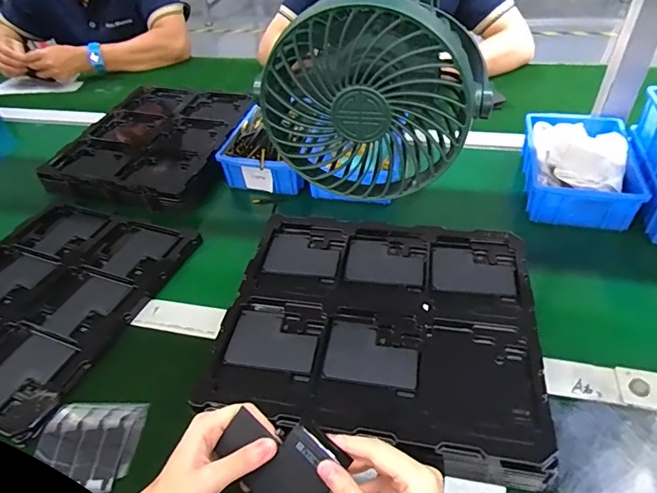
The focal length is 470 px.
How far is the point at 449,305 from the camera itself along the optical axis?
19.88 inches

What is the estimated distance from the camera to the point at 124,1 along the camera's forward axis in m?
1.090

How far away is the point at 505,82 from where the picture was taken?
3.062ft

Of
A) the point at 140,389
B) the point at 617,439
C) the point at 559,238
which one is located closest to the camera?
the point at 617,439

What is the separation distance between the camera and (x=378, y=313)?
505 mm

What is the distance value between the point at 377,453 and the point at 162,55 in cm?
107.6

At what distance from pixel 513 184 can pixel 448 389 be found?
0.428m

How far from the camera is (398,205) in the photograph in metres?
0.703

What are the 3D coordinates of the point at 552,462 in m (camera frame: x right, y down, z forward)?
(0.182, 0.175, 0.385)

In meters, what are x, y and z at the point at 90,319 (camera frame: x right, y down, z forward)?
(-0.295, 0.090, 0.571)

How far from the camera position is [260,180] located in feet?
2.358

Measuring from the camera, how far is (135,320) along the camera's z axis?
0.565 metres

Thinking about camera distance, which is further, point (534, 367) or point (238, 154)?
point (238, 154)

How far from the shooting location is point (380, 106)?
239 mm

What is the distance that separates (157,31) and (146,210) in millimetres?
570

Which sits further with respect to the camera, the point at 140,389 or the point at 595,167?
the point at 595,167

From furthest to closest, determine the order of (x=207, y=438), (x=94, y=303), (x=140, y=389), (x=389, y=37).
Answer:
(x=94, y=303)
(x=140, y=389)
(x=207, y=438)
(x=389, y=37)

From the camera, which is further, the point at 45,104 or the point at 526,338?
the point at 45,104

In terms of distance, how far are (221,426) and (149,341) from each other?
218 millimetres

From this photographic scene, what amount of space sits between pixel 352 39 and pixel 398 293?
1.029 ft

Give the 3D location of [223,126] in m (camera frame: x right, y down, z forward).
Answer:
(-0.182, -0.207, 0.798)

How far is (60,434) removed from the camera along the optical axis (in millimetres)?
463

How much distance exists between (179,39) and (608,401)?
3.674 feet
